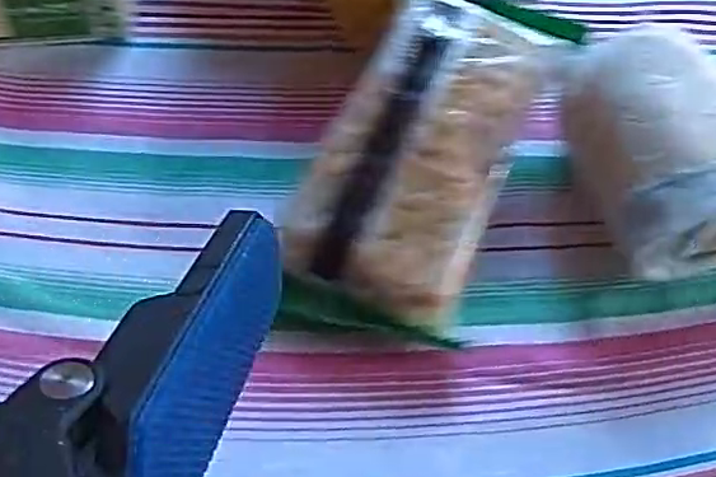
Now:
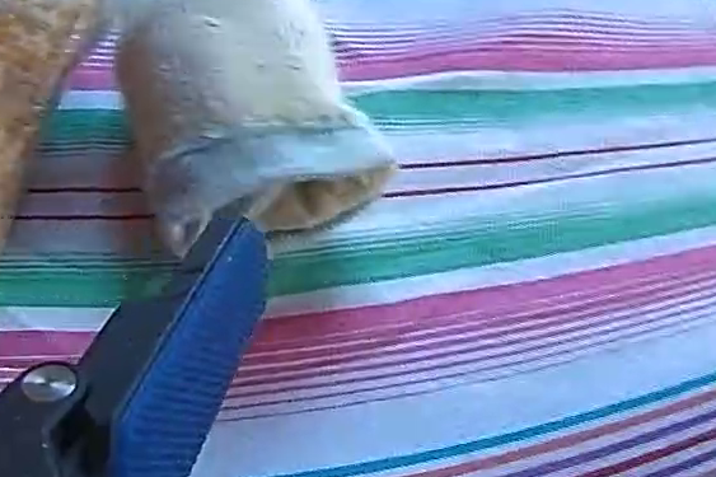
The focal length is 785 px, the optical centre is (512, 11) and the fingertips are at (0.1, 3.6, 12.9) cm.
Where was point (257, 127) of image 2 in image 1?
[714, 164]
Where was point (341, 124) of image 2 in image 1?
out of view
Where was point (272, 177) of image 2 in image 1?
out of view
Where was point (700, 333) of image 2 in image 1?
out of view
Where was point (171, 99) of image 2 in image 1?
[634, 144]
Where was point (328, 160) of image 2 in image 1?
out of view
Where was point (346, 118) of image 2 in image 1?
out of view
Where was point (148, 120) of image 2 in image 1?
[607, 162]
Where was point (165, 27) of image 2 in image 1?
[620, 84]
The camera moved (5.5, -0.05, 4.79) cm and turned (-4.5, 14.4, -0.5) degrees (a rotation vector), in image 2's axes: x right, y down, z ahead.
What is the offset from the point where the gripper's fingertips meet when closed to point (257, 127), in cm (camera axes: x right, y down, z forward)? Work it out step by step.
Match in image 1: (714, 164)
Lens distortion: too large to triangulate
Estimated depth ~ 15.8 cm
Right of the camera ~ -5.4 cm
Down from the camera ~ 2.4 cm
From the fingertips = (right, down, depth) - fingertips = (-5.4, 2.4, 15.8) - (0.1, 3.6, 12.9) = (-5.5, -1.2, 2.9) cm
Would the fingertips close on that exact spot? no
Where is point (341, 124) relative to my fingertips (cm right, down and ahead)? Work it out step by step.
Match in image 1: out of view, so can't triangulate
Estimated depth ~ 17.2 cm
Right of the camera = (x - centre x) * depth / focal length = (341 - 512) * 17.2 / 785 = -3.7 cm
Down from the camera = (y - centre y) * depth / focal length = (124 - 11) * 17.2 / 785 = 2.5 cm
From the fingertips = (right, down, depth) - fingertips = (-3.7, 2.5, 17.2) - (0.1, 3.6, 12.9) = (-3.8, -1.1, 4.3) cm
Would the fingertips close on that exact spot? no
